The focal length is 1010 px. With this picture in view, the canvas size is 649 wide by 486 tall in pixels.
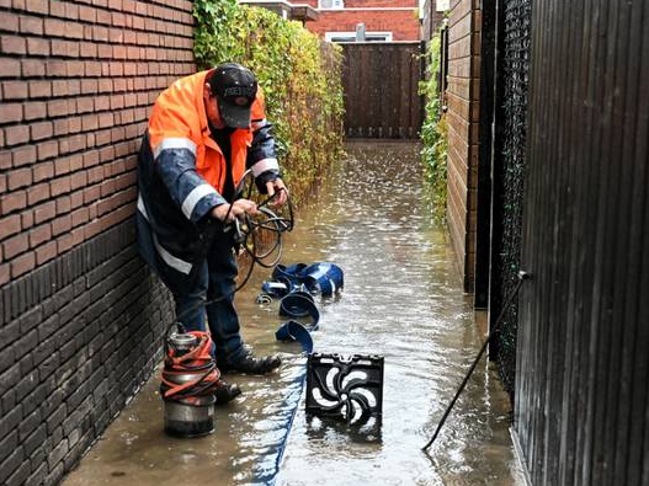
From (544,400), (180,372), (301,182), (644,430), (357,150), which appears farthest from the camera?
(357,150)

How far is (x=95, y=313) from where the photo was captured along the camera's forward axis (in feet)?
17.0

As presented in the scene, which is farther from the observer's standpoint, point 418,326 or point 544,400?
point 418,326

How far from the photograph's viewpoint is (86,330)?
505cm

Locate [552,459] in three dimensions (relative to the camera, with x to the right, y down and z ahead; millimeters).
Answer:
(888, 847, 4012)

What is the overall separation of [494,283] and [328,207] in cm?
724

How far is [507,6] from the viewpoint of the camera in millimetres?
6331

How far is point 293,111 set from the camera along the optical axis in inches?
484

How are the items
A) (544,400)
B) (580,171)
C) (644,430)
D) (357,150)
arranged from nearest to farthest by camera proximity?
(644,430) → (580,171) → (544,400) → (357,150)

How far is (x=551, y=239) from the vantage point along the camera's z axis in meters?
4.19

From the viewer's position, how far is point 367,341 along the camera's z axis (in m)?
7.11

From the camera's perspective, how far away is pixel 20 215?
13.6 ft

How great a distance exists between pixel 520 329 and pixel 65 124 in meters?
2.45

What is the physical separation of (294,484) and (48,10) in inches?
95.0

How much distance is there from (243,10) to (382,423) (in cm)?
476

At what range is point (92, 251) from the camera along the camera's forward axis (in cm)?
514

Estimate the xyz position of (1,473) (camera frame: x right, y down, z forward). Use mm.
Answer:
(-1291, 923, 3989)

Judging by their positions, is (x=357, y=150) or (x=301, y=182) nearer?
(x=301, y=182)

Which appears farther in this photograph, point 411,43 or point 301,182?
point 411,43

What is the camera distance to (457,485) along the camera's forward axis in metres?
4.72

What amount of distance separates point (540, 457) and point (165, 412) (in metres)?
1.95

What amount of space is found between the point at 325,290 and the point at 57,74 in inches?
168

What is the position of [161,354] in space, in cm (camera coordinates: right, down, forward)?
(-108, 74, 665)
